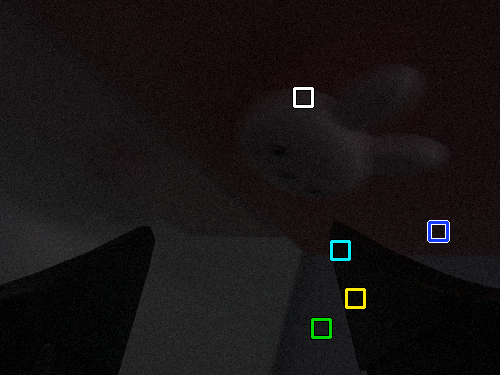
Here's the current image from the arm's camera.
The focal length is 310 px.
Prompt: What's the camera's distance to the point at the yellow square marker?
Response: 11.4 centimeters.

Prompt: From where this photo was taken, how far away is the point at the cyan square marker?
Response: 13.2 centimeters.

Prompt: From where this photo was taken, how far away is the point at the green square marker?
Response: 67.4 centimeters.

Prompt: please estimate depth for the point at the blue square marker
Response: 17.9 centimeters.

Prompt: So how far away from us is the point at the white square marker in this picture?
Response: 9.2 centimeters.

